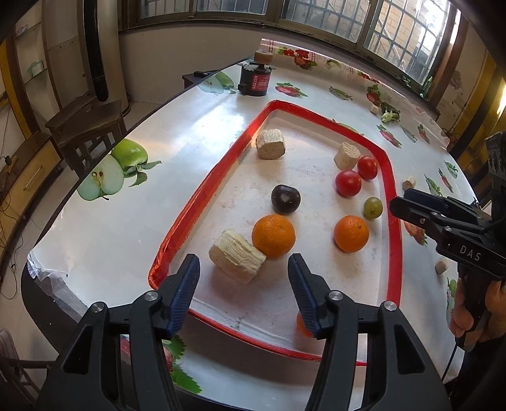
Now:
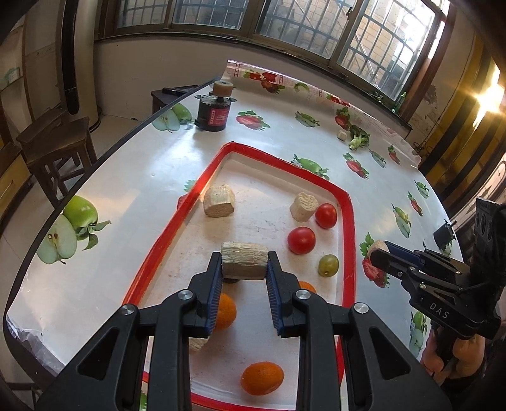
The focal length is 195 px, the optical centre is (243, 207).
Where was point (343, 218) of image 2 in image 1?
[382, 174]
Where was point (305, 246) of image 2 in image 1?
[352, 188]
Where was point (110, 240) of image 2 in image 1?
[160, 178]
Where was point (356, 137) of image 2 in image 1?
[387, 111]
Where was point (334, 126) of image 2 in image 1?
[366, 102]
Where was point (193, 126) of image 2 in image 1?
[236, 91]
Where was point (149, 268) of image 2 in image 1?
[205, 191]
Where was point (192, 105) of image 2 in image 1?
[233, 74]
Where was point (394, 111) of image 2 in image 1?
[422, 95]
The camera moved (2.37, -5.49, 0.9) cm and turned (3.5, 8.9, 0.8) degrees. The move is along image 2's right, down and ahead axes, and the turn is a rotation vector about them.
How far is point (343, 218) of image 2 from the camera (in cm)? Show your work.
Match in image 1: (382, 174)
Lens distortion: too large to triangulate
Depth by eye ≈ 26.5 cm
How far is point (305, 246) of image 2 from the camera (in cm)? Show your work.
Match in image 1: (352, 188)
Lens distortion: too large to triangulate
Depth by eye ≈ 20.4 cm
